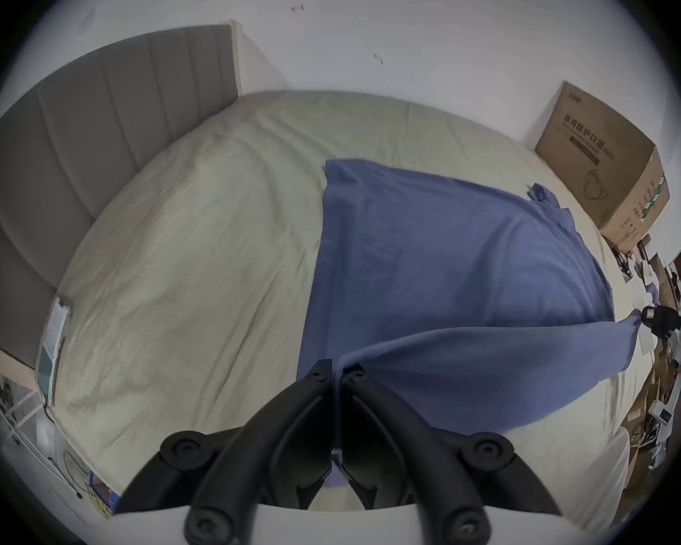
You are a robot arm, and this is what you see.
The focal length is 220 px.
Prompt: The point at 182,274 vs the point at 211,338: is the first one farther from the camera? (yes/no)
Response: Yes

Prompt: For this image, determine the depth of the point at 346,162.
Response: 295 mm

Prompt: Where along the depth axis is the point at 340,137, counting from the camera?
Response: 378 mm

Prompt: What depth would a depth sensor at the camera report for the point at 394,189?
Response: 281 mm

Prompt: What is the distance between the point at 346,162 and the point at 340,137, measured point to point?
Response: 136 mm

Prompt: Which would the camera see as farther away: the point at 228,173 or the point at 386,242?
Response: The point at 228,173

